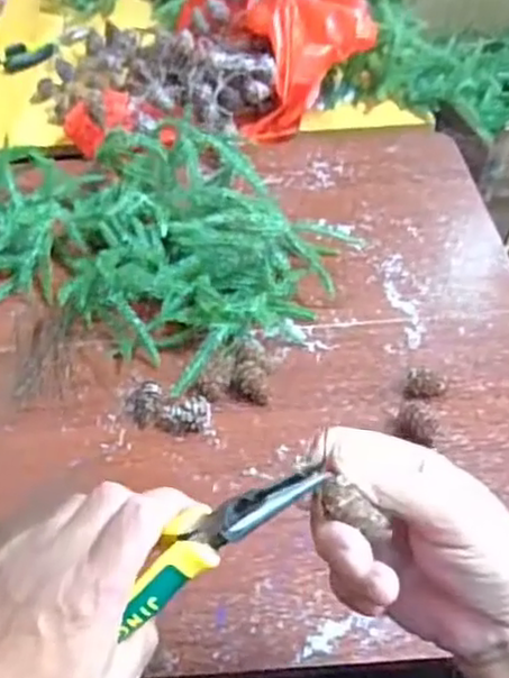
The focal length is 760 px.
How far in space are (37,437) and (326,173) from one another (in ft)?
1.368

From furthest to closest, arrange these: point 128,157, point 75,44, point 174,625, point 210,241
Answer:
point 75,44 > point 128,157 > point 210,241 > point 174,625

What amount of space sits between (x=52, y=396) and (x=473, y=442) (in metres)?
0.327

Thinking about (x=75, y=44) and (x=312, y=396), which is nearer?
(x=312, y=396)

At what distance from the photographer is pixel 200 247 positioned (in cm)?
64.5

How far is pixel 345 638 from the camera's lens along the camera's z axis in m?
0.464

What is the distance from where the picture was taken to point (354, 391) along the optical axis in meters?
0.600

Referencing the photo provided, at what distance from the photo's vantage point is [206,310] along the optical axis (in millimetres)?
610

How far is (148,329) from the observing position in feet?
2.091

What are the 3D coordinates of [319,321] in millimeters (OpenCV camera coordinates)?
(56, -15, 654)

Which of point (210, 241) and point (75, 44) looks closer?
point (210, 241)

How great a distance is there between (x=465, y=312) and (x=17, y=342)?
1.259ft

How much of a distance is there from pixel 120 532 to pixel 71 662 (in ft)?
0.187

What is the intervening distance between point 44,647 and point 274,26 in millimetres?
729

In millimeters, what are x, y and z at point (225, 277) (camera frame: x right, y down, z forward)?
(-25, -52, 647)

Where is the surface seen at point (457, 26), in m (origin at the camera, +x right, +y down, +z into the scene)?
(0.371, -0.571, 1.434)

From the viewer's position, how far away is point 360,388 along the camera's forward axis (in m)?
0.600

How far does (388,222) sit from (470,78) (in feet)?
1.046

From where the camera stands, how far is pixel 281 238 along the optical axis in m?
0.652

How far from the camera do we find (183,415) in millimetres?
565

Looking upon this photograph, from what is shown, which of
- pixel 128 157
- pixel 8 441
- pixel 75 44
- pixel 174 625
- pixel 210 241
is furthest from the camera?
pixel 75 44

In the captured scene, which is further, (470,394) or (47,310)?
(47,310)

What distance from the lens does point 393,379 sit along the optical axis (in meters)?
0.602
